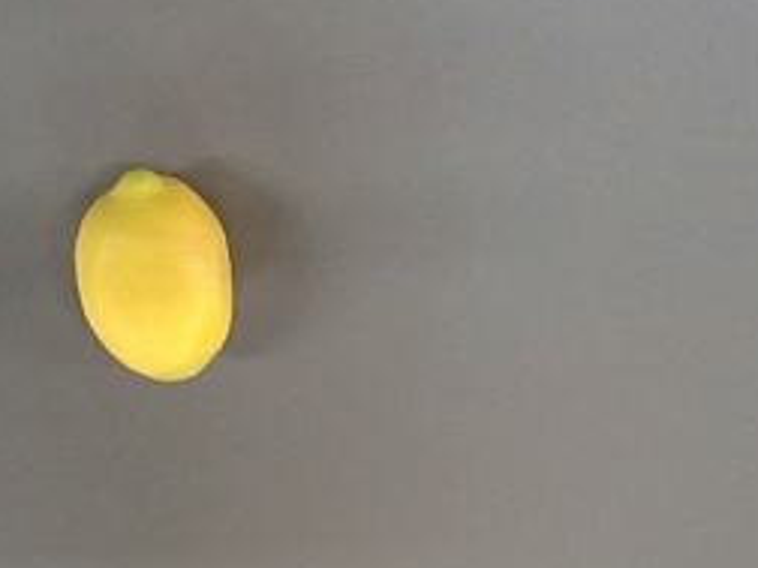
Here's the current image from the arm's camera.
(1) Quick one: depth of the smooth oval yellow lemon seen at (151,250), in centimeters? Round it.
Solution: 47 cm
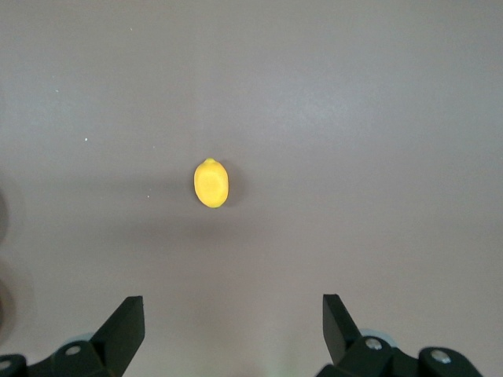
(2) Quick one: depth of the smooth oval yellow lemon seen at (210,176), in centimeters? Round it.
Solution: 54 cm
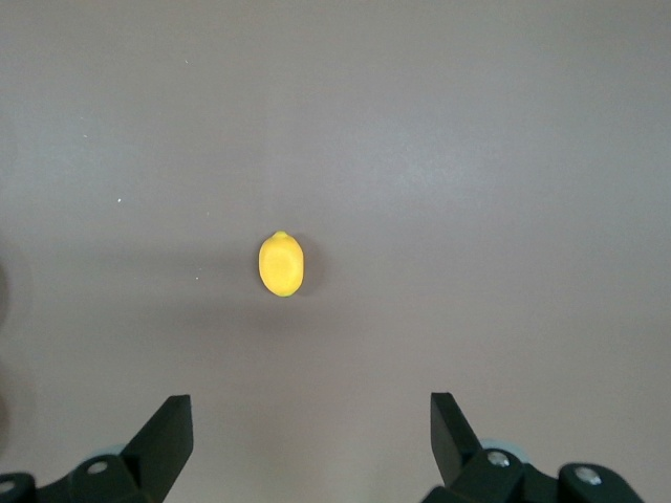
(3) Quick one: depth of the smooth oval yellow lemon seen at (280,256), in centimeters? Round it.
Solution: 55 cm
